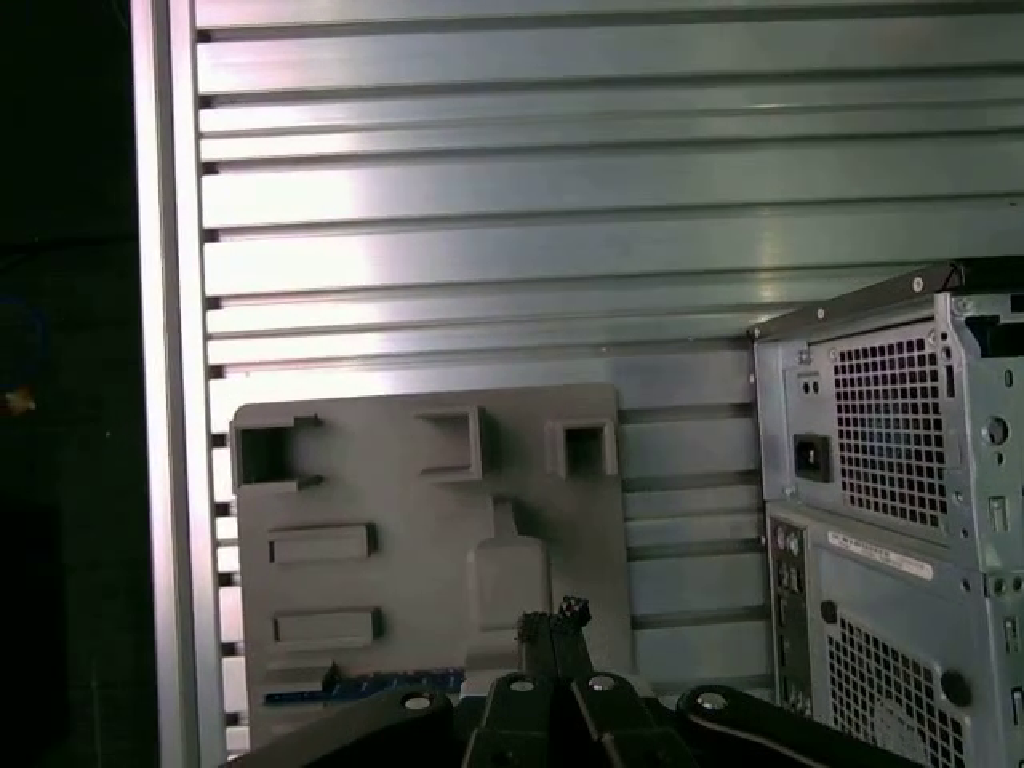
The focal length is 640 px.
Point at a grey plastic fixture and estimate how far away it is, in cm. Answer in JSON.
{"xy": [418, 546], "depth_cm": 35.7}
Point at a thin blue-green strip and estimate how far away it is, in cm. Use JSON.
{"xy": [306, 693], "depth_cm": 33.0}
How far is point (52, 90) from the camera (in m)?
1.183
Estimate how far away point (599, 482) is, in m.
0.363
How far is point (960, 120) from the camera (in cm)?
38.0
